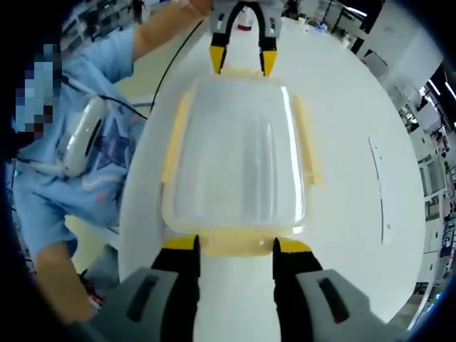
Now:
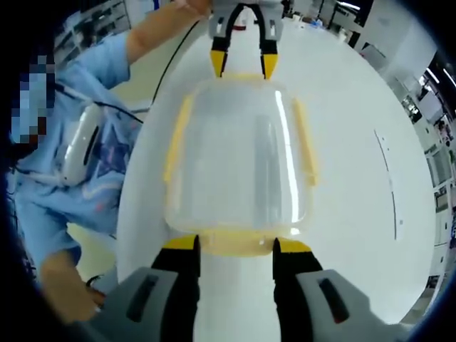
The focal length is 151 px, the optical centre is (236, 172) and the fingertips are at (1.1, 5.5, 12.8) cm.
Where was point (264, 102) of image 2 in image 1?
[263, 100]
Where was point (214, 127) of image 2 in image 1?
[213, 123]
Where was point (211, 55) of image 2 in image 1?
[211, 51]
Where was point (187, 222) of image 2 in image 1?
[187, 222]
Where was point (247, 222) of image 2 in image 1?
[246, 222]
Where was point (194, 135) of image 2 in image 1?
[195, 134]
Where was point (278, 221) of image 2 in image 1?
[278, 221]
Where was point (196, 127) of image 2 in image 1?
[195, 124]
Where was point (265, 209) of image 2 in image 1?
[264, 209]
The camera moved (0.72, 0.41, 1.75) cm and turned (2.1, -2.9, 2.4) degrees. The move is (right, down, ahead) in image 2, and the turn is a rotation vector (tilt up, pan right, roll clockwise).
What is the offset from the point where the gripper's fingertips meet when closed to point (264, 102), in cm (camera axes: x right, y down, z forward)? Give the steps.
Same point in image 1: (263, 100)
Lens distortion: small
Corrected for the turn = (263, 100) rotated by (-2.1, 2.9, -2.4) degrees = (268, 105)
Parallax in x = 268 − 264 = 4 px, too small to triangulate
Depth by eye ≈ 23.1 cm
Right of the camera ≈ 4.7 cm
Down from the camera ≈ -11.7 cm
Offset = (right, down, depth) − fingertips = (4.7, -11.7, 23.1) − (1.1, 5.5, 12.8) = (3.6, -17.2, 10.3) cm
If I closed now, would that point be between the fingertips? no
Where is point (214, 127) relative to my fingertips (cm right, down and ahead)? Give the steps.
Same point in image 1: (213, 123)
Lens distortion: small
Corrected for the turn = (213, 123) rotated by (-2.1, 2.9, -2.4) degrees = (219, 130)
Parallax in x = 219 − 214 = 5 px, too small to triangulate
Depth by eye ≈ 22.0 cm
Right of the camera ≈ -3.3 cm
Down from the camera ≈ -6.9 cm
Offset = (right, down, depth) − fingertips = (-3.3, -6.9, 22.0) − (1.1, 5.5, 12.8) = (-4.4, -12.4, 9.2) cm
If I closed now, would that point be between the fingertips? no
